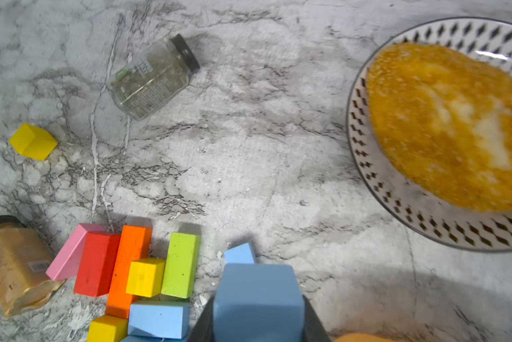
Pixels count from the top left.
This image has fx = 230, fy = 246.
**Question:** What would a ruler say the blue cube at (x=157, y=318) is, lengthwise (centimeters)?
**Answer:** 6.4 cm

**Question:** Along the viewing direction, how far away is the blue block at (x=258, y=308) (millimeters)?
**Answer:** 75 mm

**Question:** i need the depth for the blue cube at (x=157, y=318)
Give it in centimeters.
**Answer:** 23.6 cm

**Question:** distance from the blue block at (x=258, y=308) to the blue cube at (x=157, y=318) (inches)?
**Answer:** 8.4 in

